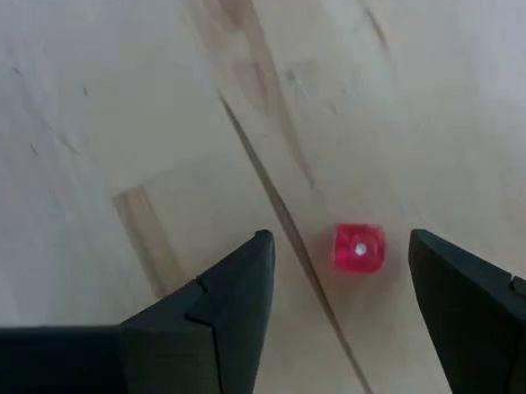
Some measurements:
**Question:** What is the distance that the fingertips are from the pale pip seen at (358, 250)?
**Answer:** 2 millimetres

